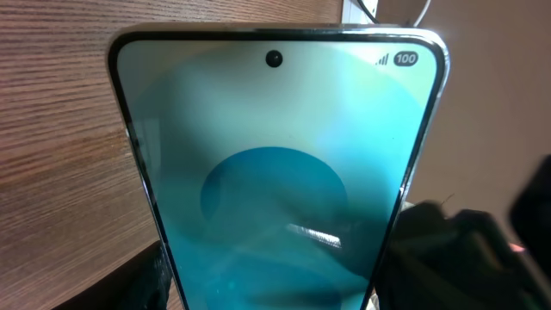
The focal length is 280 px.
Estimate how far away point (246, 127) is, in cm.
6.7
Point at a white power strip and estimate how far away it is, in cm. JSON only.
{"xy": [355, 16], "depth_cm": 30.9}
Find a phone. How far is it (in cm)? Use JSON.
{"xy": [278, 114], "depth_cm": 6.6}
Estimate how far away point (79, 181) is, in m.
0.14
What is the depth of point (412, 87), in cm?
6.1
